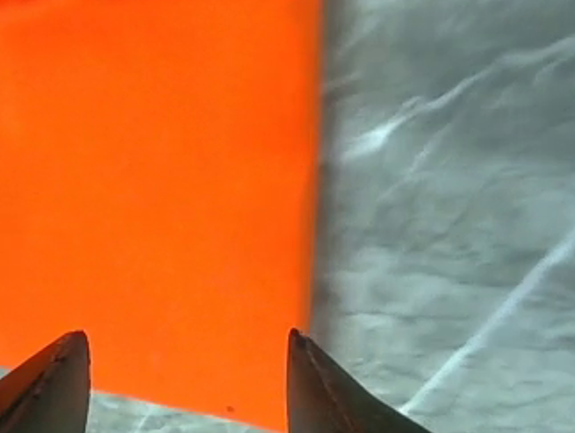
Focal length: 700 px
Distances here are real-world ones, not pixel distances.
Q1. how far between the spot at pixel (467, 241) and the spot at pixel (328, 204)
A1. 0.040 meters.

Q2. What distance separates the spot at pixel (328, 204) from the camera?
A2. 0.207 meters.

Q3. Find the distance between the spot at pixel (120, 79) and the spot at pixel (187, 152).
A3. 0.026 meters.

